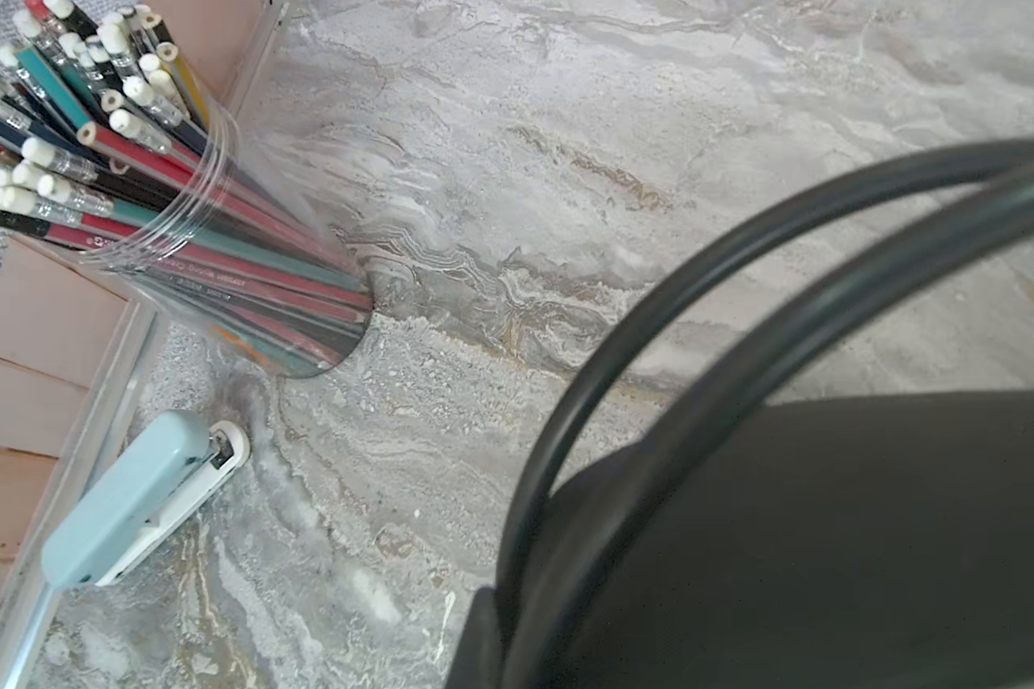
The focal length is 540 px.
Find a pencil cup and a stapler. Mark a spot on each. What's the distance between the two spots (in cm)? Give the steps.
Pencil cup: pixel (233, 259), depth ≈ 23.9 cm
Stapler: pixel (185, 455), depth ≈ 27.7 cm
Gap across the image ≈ 10.1 cm
Depth gap = 27.7 - 23.9 = 3.8 cm
Straight-line distance = sqrt(gap across the image^2 + depth gap^2) = sqrt(10.1^2 + 3.8^2) = 10.8 cm
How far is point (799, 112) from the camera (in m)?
0.335
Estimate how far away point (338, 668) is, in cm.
26.8
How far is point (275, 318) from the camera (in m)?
0.280
